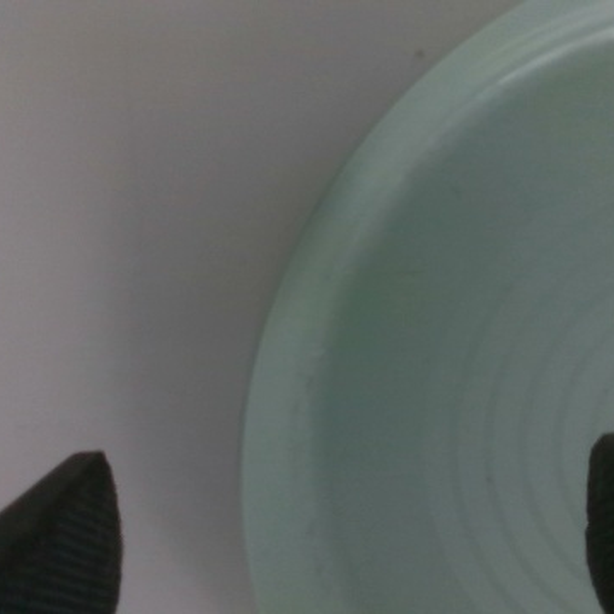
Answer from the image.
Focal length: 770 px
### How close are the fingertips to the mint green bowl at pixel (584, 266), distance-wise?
Around 7.5 centimeters to the mint green bowl.

